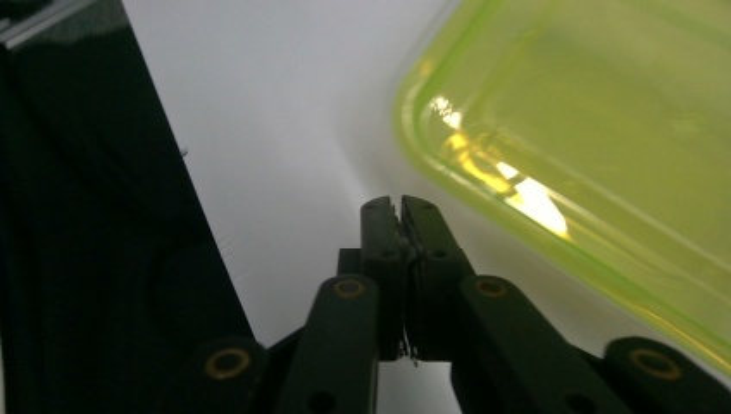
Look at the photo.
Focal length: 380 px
Depth estimate for the container seen at (595, 130), please. -> 16.1 cm
How far is the container seen at (595, 130) from the spot at (581, 314)? -> 7.8 cm
Estimate the distance from the camera to the spot at (445, 390). -> 14.9 cm
The spot at (357, 56) and the spot at (581, 314): which one is nearer to the camera? -> the spot at (581, 314)
Does the spot at (704, 297) sit beyond the 9 cm mark from the camera? -> yes
What is the distance between the spot at (445, 390) and the spot at (704, 297), measured point to point? -> 10.7 cm
